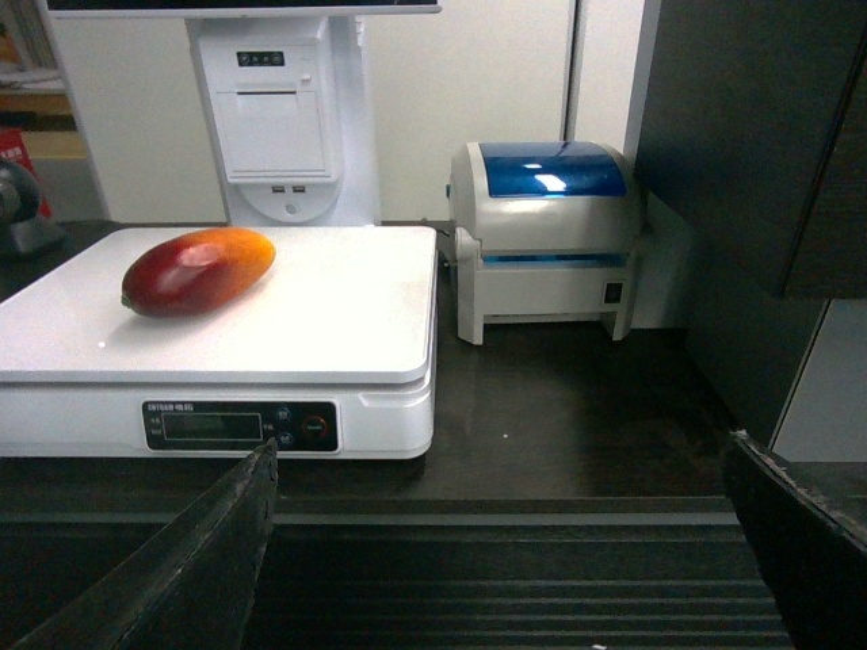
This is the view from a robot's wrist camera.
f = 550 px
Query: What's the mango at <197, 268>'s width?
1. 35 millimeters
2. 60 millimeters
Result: 2
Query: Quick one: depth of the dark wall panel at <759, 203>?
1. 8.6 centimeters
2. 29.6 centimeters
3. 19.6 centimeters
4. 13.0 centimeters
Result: 2
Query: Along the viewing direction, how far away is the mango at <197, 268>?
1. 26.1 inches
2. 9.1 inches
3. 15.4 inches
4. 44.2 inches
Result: 3
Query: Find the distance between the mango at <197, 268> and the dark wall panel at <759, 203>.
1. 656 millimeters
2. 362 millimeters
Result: 2
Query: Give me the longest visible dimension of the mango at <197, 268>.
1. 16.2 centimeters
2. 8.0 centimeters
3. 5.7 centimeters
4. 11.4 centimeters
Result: 4
